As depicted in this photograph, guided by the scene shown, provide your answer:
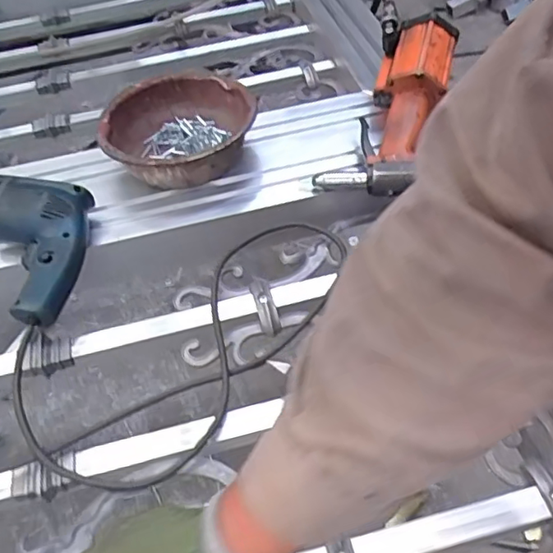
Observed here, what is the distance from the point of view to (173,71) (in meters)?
1.023

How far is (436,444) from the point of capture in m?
0.297

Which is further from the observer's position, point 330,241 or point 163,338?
point 330,241

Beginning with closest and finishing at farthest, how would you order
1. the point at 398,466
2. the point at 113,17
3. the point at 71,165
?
the point at 398,466 < the point at 71,165 < the point at 113,17

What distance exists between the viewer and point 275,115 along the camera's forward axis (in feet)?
2.666

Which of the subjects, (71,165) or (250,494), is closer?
(250,494)

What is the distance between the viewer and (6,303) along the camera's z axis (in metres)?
0.708

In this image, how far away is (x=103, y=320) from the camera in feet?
4.598

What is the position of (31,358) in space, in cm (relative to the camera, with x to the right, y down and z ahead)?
(-25.4, 8.5, 59.6)

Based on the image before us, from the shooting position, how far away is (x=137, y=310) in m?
1.414

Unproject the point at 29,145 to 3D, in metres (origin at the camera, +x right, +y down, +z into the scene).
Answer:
(-0.392, -0.209, 0.913)

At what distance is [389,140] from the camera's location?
70.2cm

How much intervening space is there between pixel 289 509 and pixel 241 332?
0.309m

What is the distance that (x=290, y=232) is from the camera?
70.3cm

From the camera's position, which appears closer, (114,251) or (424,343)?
(424,343)

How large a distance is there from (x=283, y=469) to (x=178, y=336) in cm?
31.6

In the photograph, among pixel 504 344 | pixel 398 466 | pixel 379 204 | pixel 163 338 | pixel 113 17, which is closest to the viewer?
pixel 504 344

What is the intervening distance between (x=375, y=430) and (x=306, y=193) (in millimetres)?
442

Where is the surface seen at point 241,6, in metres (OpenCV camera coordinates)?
(-0.066, -0.512, 1.095)

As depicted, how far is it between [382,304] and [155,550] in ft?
0.677

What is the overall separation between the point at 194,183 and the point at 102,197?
0.132m

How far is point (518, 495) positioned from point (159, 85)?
2.058ft

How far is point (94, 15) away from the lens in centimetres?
126.3
